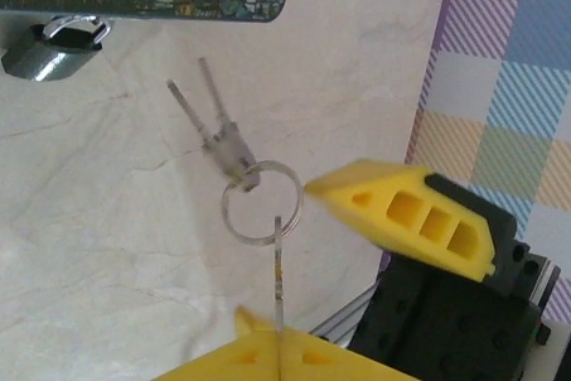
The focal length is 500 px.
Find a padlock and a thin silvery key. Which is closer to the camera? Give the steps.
Padlock: at (49, 52), depth: about 20.2 cm
Thin silvery key: at (226, 146), depth: about 35.9 cm
Comparison: 20.2 < 35.9
Closer to the camera: padlock
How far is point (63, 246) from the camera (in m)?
0.267
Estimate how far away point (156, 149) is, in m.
0.303
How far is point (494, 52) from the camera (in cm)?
67.5
